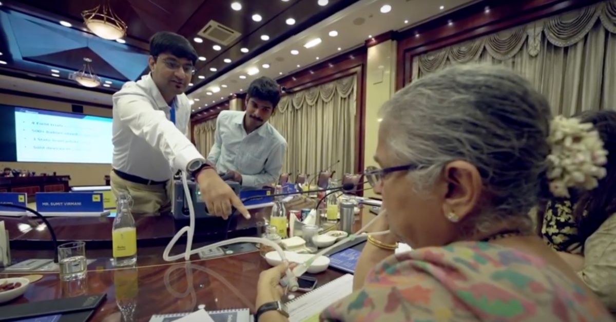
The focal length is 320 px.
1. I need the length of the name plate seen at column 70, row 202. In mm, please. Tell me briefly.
Somewhere around 287 millimetres.
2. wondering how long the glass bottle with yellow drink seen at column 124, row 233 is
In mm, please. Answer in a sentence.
It comes to about 218 millimetres.
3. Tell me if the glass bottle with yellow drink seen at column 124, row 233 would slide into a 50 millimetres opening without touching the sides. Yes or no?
no
